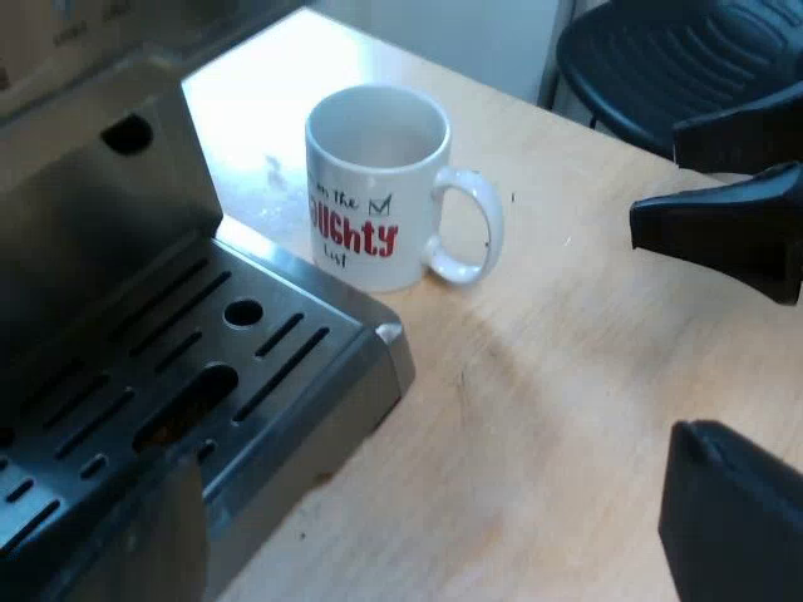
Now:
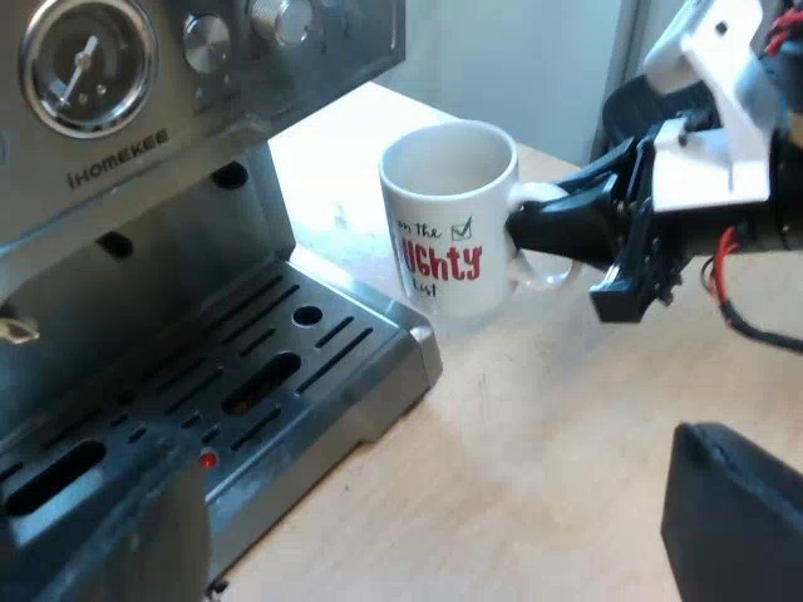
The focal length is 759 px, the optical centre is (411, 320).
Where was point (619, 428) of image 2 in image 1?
[627, 437]
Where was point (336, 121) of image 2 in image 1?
[263, 57]
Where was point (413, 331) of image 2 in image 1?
[379, 330]
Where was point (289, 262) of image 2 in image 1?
[216, 240]
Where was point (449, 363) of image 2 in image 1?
[420, 362]
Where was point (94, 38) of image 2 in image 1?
out of view
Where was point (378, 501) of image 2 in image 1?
[343, 549]
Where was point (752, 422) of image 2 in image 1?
[777, 422]
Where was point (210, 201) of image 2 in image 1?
[102, 169]
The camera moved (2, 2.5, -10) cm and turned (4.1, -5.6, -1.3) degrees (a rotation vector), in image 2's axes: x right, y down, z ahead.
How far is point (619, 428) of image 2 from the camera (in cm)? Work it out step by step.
Same point in image 1: (627, 437)
Lens distortion: small
With the camera's turn undone = (627, 437) rotated by (-4.1, 5.6, 1.3) degrees = (710, 504)
Shift in x = 710 - 619 = 91 px
Pixels from centre = 710 - 411 = 299 px
Depth = (focal length × move right - pixels from centre × move ahead) / shift = (759 × 2 - 299 × (-10)) / 91 = (1518 - (-2990)) / 91 = 4508 / 91 = 49.5 cm
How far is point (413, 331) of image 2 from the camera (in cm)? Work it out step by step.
Same point in image 1: (379, 330)
Lens distortion: small
With the camera's turn undone = (379, 330) rotated by (-4.1, 5.6, 1.3) degrees = (452, 385)
Shift in y = 385 - 331 = 54 px
Pixels from centre = 385 - 320 = 65 px
Depth = (focal length × move down - pixels from centre × move ahead) / shift = (759 × 2.5 - 65 × (-10)) / 54 = (1897.5 - (-650)) / 54 = 2547.5 / 54 = 47.2 cm
